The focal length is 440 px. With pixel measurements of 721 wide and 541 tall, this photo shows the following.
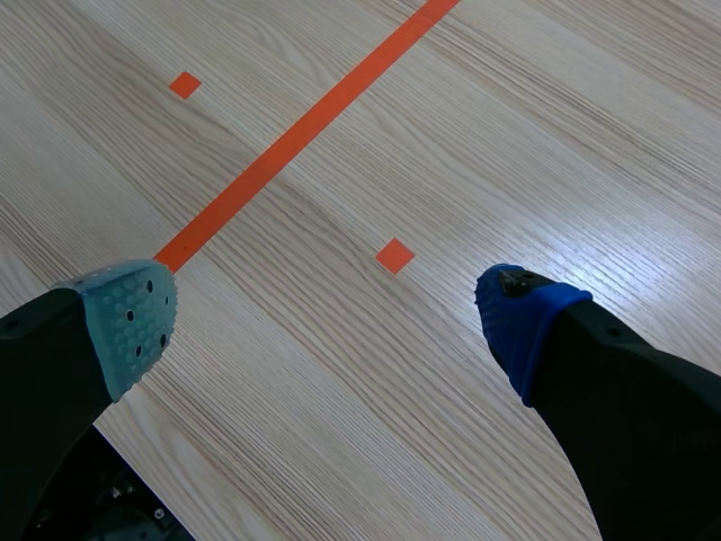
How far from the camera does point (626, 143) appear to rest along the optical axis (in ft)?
1.078

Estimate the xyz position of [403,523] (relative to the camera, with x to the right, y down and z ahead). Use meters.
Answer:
(0.021, 0.149, 0.255)

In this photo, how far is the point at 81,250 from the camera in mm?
306

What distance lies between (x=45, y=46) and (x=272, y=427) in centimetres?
36.0

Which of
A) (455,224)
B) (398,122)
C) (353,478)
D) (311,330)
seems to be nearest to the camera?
(353,478)

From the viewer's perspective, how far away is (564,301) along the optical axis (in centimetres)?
9.2

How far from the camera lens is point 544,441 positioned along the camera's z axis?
0.880 ft

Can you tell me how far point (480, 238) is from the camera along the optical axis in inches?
12.12

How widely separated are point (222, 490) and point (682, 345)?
0.305 m

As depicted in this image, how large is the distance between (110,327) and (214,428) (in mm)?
202

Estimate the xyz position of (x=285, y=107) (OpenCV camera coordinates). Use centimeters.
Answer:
(-6.3, -12.4, 34.0)

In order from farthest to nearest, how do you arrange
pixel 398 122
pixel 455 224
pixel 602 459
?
pixel 398 122, pixel 455 224, pixel 602 459

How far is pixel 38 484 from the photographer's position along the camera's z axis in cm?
7.8

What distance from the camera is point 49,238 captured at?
0.309 meters

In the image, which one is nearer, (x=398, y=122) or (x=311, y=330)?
(x=311, y=330)

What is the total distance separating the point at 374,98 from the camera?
34.2 cm

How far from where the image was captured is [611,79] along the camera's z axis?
0.346m

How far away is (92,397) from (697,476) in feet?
0.353

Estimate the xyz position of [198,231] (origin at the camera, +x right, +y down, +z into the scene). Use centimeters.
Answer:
(-11.9, -2.6, 31.0)

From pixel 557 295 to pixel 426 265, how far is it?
0.681 feet

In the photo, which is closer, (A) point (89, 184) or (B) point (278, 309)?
(B) point (278, 309)

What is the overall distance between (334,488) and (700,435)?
238 millimetres

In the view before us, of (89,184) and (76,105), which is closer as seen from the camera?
(89,184)
